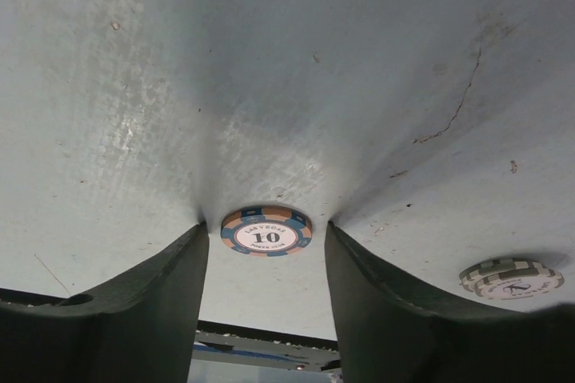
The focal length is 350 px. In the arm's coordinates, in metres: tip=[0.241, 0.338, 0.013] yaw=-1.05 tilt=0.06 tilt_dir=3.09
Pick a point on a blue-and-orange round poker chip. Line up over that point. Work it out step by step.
Blue-and-orange round poker chip: at (265, 230)
Going straight down, the gripper lands at: (265, 230)
Gap right in the image ≈ 0.000 m
Gap up in the image ≈ 0.004 m
Image right, in the arm's axes = (cos(yaw), sin(yaw)) = (cos(-1.05), sin(-1.05)) = (0.498, -0.867)
Image up, in the arm's axes = (-sin(yaw), cos(yaw)) = (0.867, 0.498)
Move = gap right × image right + gap up × image up = 0.000 × (0.498, -0.867) + 0.004 × (0.867, 0.498) = (0.003, 0.002) m
New position = tip + move = (0.241, 0.338) + (0.003, 0.002) = (0.244, 0.340) m
Length of the move = √(0.003² + 0.002²) = 0.004 m
Lined up before the move (within 0.02 m)? 0.004 < 0.02, so yes
